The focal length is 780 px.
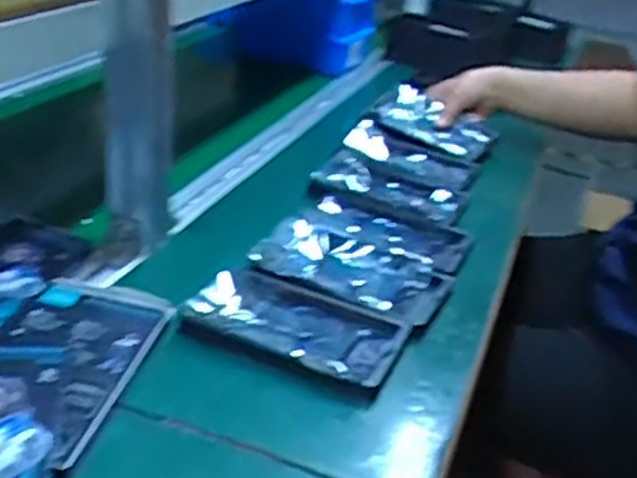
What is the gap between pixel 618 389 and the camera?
0.81 m

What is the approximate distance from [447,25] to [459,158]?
1.861 ft

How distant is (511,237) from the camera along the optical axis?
2.735 ft

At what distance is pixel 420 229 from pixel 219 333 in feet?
0.93

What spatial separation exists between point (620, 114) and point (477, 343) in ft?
1.94

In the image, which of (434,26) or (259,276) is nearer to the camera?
(259,276)

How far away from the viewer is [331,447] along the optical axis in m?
0.52

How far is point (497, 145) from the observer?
1030 mm

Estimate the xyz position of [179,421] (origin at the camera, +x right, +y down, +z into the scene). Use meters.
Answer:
(-0.091, 0.119, 0.517)

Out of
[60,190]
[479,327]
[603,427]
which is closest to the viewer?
[479,327]

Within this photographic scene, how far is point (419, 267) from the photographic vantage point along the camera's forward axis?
71.4 centimetres

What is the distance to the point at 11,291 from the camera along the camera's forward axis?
58.8 centimetres

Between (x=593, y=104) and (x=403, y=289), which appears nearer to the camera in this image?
(x=403, y=289)

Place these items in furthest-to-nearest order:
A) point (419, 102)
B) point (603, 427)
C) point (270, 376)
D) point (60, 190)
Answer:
point (60, 190) → point (419, 102) → point (603, 427) → point (270, 376)

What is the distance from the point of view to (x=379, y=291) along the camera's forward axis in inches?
26.91

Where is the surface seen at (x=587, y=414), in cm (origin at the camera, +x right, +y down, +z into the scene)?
(29.3, 19.2, 84.5)

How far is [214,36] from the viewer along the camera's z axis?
55.86 inches

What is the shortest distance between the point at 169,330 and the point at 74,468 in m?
0.14

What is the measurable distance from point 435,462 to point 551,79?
81.3 cm

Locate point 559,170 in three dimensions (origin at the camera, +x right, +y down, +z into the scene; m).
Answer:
(0.536, -0.152, 1.729)

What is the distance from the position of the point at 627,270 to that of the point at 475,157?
0.741ft

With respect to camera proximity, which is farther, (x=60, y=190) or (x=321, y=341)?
(x=60, y=190)

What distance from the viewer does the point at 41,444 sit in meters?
0.44
